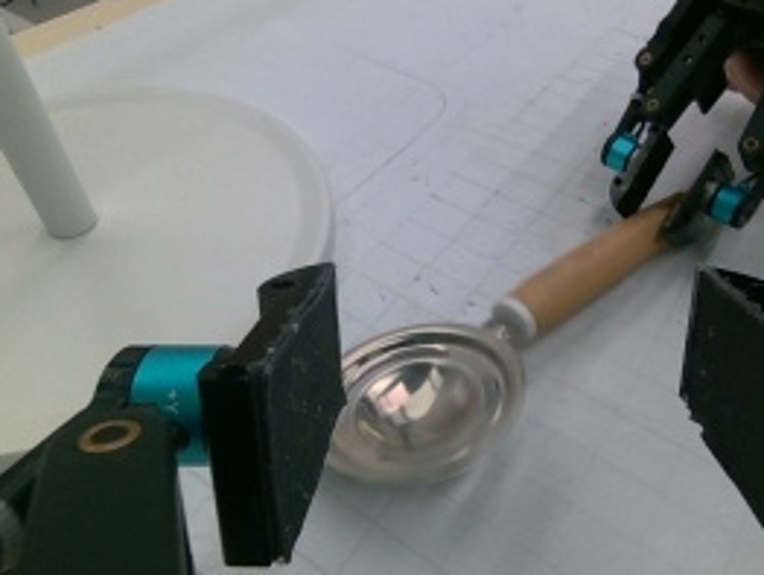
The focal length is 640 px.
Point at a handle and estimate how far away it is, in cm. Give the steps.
Pixel: (587, 272)
Edges: (580, 247), (609, 290)
Size in the image = sqrt((609 - 580)**2 + (290 - 247)**2) = 52 px
True size ~ 2.1 cm
Distance from the camera = focal length * true size / size in the image = 640 * 2.1 / 52 = 25.8 cm
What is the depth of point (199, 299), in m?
0.235
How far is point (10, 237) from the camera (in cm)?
25.1
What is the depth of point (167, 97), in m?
0.324
